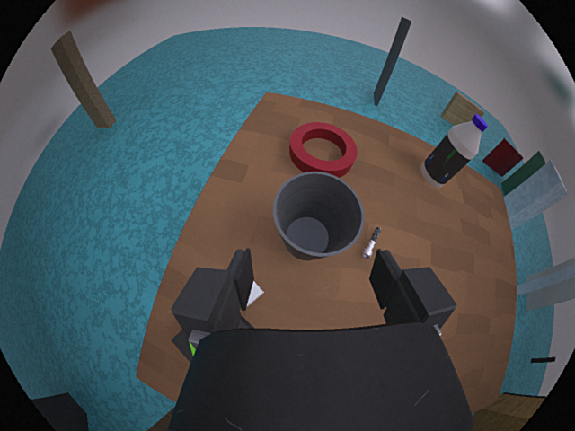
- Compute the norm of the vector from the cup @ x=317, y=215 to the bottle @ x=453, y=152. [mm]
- That's roughly 268 mm.
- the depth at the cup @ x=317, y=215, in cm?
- 26.4 cm.
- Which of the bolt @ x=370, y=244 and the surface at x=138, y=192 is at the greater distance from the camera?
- Probably the surface at x=138, y=192.
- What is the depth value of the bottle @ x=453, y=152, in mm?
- It's 241 mm away.
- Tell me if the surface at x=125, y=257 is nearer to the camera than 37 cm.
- No.
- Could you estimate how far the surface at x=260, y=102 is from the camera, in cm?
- It's 38.5 cm away.
